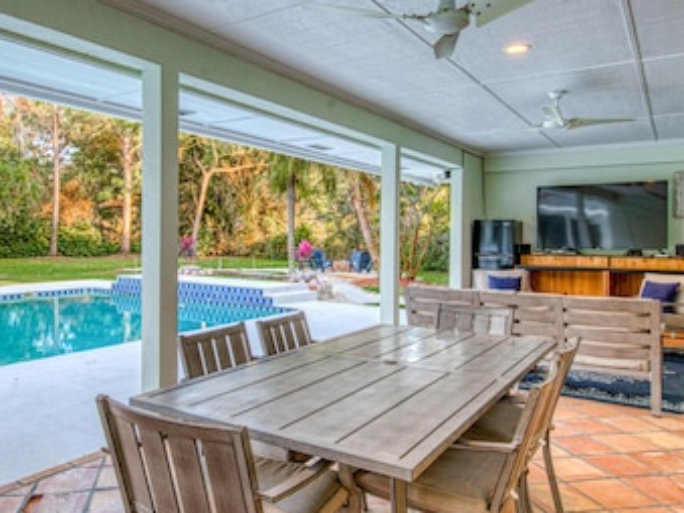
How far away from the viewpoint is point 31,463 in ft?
9.35

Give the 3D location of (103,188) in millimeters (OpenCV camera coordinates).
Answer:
(-7308, -2072, 15899)

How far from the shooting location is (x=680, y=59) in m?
4.47

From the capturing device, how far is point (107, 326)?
8.27 metres

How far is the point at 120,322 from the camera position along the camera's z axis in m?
8.64

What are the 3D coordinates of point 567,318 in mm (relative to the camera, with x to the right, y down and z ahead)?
(1672, 456, 4508)

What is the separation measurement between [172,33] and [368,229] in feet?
35.3

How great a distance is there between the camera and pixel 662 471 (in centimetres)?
331

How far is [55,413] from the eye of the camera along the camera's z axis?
3.61 metres

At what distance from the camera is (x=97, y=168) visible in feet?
51.8

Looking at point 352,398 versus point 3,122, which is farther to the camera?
point 3,122

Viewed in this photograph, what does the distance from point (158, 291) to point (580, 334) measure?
10.4ft

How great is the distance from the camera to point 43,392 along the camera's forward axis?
401 cm

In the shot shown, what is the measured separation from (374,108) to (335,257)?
10.7m

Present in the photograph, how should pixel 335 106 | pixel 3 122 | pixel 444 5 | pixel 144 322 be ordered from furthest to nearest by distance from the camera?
pixel 3 122
pixel 335 106
pixel 144 322
pixel 444 5

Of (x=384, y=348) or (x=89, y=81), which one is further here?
(x=89, y=81)

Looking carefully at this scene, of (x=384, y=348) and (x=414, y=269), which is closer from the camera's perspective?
(x=384, y=348)

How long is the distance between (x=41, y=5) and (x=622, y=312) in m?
4.28

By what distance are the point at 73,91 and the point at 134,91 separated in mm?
490

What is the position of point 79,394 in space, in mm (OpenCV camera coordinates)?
(-2018, 1054, 4012)

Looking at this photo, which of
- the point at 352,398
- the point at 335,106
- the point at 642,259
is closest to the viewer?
the point at 352,398

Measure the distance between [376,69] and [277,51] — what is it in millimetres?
899

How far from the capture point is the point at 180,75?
344 centimetres
